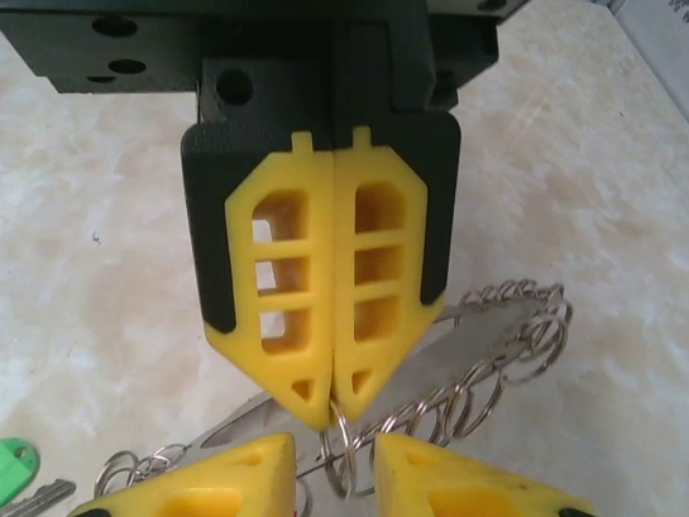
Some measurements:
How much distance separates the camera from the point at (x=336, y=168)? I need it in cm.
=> about 9.2 centimetres
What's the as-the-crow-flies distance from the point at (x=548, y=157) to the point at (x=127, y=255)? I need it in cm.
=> about 33.5 centimetres
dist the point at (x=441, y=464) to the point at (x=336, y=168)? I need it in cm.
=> about 5.4 centimetres
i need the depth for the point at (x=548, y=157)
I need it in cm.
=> about 41.7 centimetres
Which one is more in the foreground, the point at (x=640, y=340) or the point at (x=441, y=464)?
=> the point at (x=441, y=464)
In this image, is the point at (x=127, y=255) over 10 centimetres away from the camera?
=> yes
